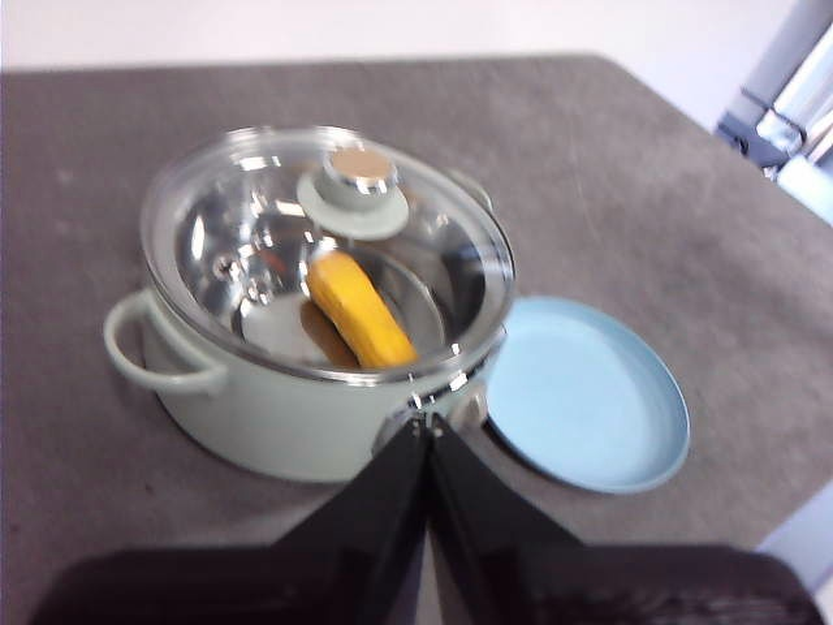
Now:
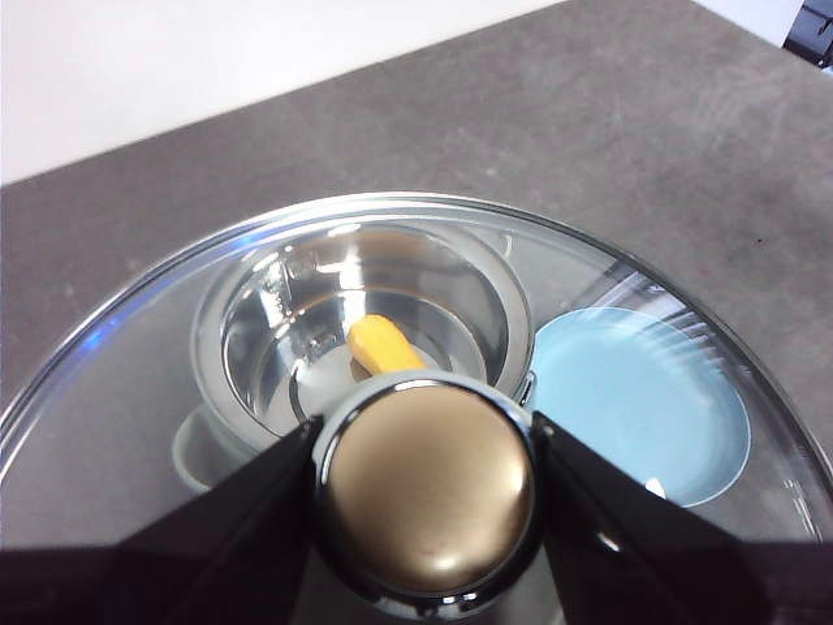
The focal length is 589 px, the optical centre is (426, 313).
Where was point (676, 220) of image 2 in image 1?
[620, 248]
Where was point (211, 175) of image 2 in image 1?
[168, 114]
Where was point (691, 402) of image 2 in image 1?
[629, 402]
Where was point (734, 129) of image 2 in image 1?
[673, 186]
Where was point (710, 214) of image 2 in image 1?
[649, 249]
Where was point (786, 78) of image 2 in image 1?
[716, 157]
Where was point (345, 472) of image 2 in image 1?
moved
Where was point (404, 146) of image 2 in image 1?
[372, 134]
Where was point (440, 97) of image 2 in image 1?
[412, 101]
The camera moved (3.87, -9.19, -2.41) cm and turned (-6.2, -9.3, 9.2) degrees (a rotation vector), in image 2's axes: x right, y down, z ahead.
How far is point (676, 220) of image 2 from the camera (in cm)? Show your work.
Match in image 1: (620, 248)
Lens distortion: small
Without the rotation = (620, 248) rotated by (6.2, 9.3, -9.2) degrees = (718, 134)
Disparity in y = 134 - 220 = -86 px
Pixels from centre = 134 - 313 = -179 px
Depth = (focal length * move down - pixels from centre * move ahead) / disparity = (589 * (-9.19) - (-179) * (-2.41)) / (-86) = (-5412.91 - 431.39) / (-86) = -5844.3 / (-86) = 68.0 cm
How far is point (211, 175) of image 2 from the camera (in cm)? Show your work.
Match in image 1: (168, 114)
Lens distortion: small
Without the rotation = (168, 114) rotated by (6.2, 9.3, -9.2) degrees = (235, 91)
Disparity in y = 91 - 175 = -84 px
Pixels from centre = 91 - 313 = -222 px
Depth = (focal length * move down - pixels from centre * move ahead) / disparity = (589 * (-9.19) - (-222) * (-2.41)) / (-84) = (-5412.91 - 535.02) / (-84) = -5947.93 / (-84) = 70.8 cm
